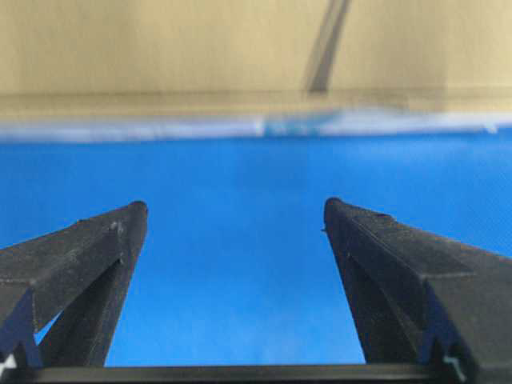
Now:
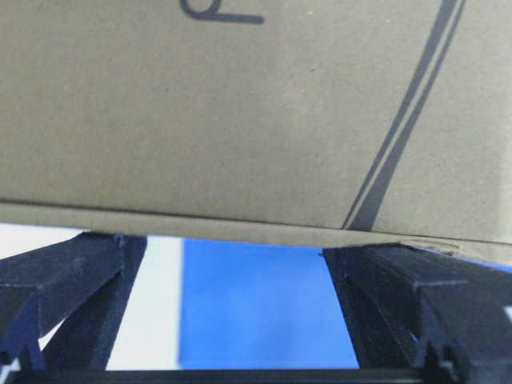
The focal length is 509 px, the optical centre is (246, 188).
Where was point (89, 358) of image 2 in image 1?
on the gripper
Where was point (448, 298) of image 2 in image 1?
on the gripper
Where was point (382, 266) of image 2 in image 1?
on the gripper
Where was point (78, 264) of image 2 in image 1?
on the gripper
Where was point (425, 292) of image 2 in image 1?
on the gripper
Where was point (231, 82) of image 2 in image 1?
out of view
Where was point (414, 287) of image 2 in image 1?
on the gripper
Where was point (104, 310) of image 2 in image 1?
on the gripper
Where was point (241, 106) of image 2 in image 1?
out of view
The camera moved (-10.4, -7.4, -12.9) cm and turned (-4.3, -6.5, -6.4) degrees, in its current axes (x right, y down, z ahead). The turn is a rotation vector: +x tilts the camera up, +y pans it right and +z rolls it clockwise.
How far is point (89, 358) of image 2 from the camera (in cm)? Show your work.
In image 1: it moves with the camera, so can't triangulate
Estimated depth: about 11.4 cm
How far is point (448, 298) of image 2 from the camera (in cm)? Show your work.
In image 1: it moves with the camera, so can't triangulate
Estimated depth: about 8.5 cm
